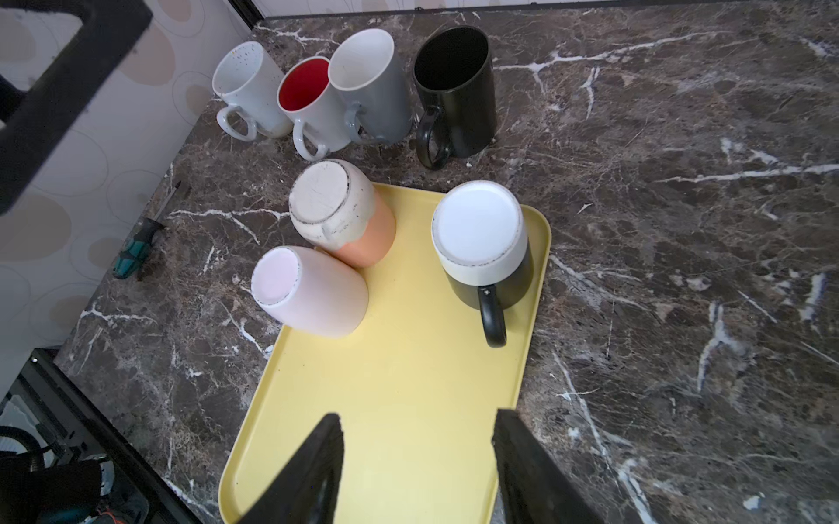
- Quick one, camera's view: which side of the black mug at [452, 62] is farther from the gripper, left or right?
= right
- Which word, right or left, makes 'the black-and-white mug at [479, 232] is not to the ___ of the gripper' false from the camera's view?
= right
